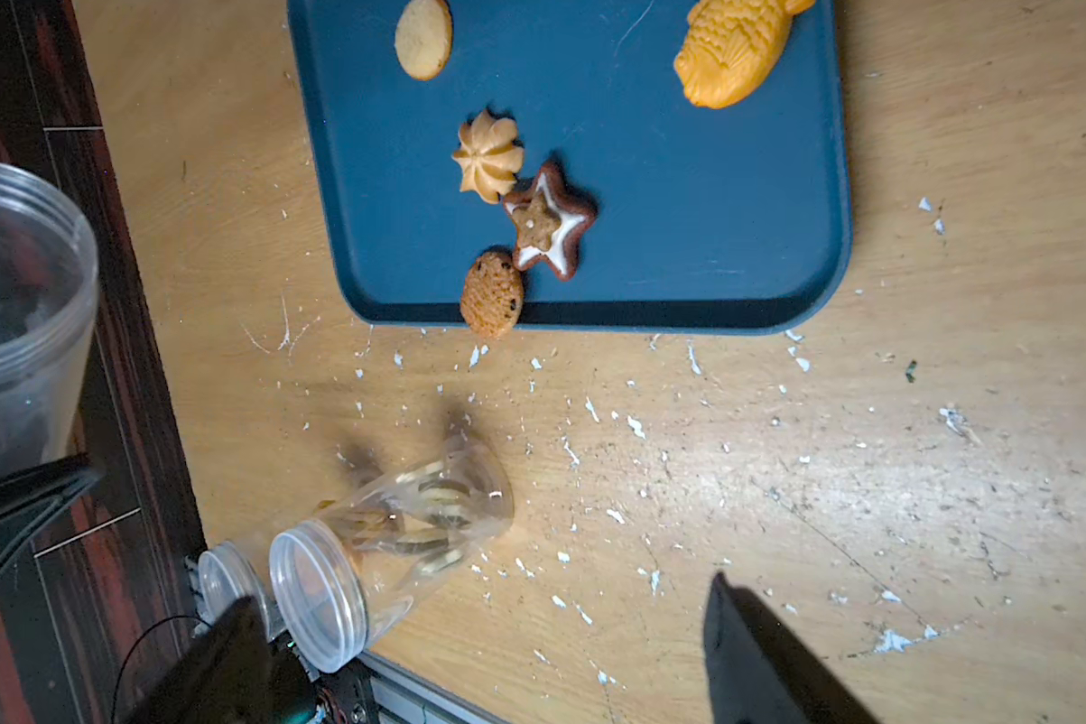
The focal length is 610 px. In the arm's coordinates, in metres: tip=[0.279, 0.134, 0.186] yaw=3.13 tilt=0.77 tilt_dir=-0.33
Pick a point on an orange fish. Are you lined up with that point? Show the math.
Orange fish: pixel (742, 12)
Going straight down, the gripper lands at: (816, 337)
Error right in the image ≈ -0.030 m
Error up in the image ≈ 0.106 m
Image right, in the arm's axes = (cos(yaw), sin(yaw)) = (cos(3.13), sin(3.13)) = (-1.000, 0.012)
Image up, in the arm's axes = (-sin(yaw), cos(yaw)) = (-0.012, -1.000)
Move = error right · image right + error up · image up = -0.030 · (-1.000, 0.012) + 0.106 · (-0.012, -1.000) = (0.029, -0.106) m
Goal = tip + move = (0.279, 0.134) + (0.029, -0.106) = (0.308, 0.028) m
Distance to move = √(0.029² + (-0.106)²) = 0.110 m
Lined up (within 0.02 m)? 0.110 ≥ 0.02, so no
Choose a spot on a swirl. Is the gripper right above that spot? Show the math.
Swirl: pixel (487, 157)
Going straight down, the gripper lands at: (816, 337)
Error right in the image ≈ -0.150 m
Error up in the image ≈ 0.056 m
Image right, in the arm's axes = (cos(yaw), sin(yaw)) = (cos(3.13), sin(3.13)) = (-1.000, 0.012)
Image up, in the arm's axes = (-sin(yaw), cos(yaw)) = (-0.012, -1.000)
Move = error right · image right + error up · image up = -0.150 · (-1.000, 0.012) + 0.056 · (-0.012, -1.000) = (0.149, -0.058) m
Goal = tip + move = (0.279, 0.134) + (0.149, -0.058) = (0.428, 0.076) m
Distance to move = √(0.149² + (-0.058)²) = 0.160 m
Lined up (within 0.02 m)? 0.160 ≥ 0.02, so no
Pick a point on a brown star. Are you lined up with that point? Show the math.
Brown star: pixel (548, 221)
Going straight down, the gripper lands at: (816, 337)
Error right in the image ≈ -0.107 m
Error up in the image ≈ 0.032 m
Image right, in the arm's axes = (cos(yaw), sin(yaw)) = (cos(3.13), sin(3.13)) = (-1.000, 0.012)
Image up, in the arm's axes = (-sin(yaw), cos(yaw)) = (-0.012, -1.000)
Move = error right · image right + error up · image up = -0.107 · (-1.000, 0.012) + 0.032 · (-0.012, -1.000) = (0.107, -0.033) m
Goal = tip + move = (0.279, 0.134) + (0.107, -0.033) = (0.386, 0.101) m
Distance to move = √(0.107² + (-0.033)²) = 0.112 m
Lined up (within 0.02 m)? 0.112 ≥ 0.02, so no
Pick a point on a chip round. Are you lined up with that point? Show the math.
Chip round: pixel (490, 296)
Going straight down, the gripper lands at: (816, 337)
Error right in the image ≈ -0.145 m
Error up in the image ≈ -0.009 m (as if seen from straight overhead; perspective puts the point's pixel above the landing spot)
Image right, in the arm's axes = (cos(yaw), sin(yaw)) = (cos(3.13), sin(3.13)) = (-1.000, 0.012)
Image up, in the arm's axes = (-sin(yaw), cos(yaw)) = (-0.012, -1.000)
Move = error right · image right + error up · image up = -0.145 · (-1.000, 0.012) + (-0.009) · (-0.012, -1.000) = (0.145, 0.007) m
Goal = tip + move = (0.279, 0.134) + (0.145, 0.007) = (0.424, 0.141) m
Distance to move = √(0.145² + 0.007²) = 0.145 m
Lined up (within 0.02 m)? 0.145 ≥ 0.02, so no
